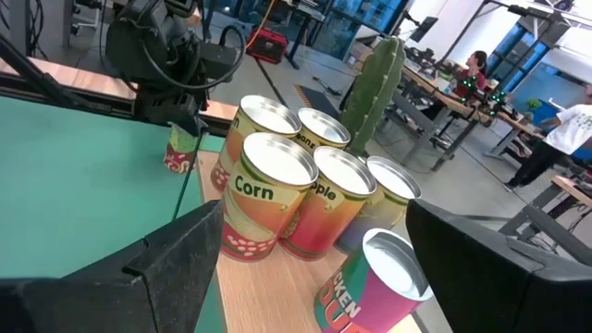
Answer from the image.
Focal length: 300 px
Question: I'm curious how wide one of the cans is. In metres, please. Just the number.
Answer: 0.06

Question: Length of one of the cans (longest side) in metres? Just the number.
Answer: 0.12

